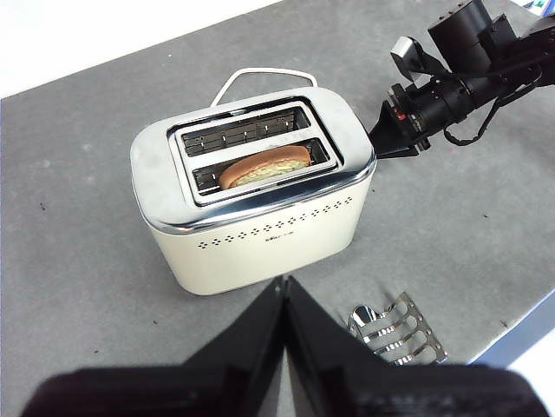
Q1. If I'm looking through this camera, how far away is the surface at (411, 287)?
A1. 51.9 centimeters from the camera.

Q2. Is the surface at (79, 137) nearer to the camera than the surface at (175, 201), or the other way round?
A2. The closer one is the surface at (175, 201).

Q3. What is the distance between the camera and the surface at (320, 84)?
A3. 73.0 centimeters, roughly.

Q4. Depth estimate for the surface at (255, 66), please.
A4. The surface at (255, 66) sits about 75.4 centimeters away.

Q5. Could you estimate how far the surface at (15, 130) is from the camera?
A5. Maybe 66.7 centimeters.

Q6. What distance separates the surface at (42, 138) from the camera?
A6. Looks like 65.7 centimeters.

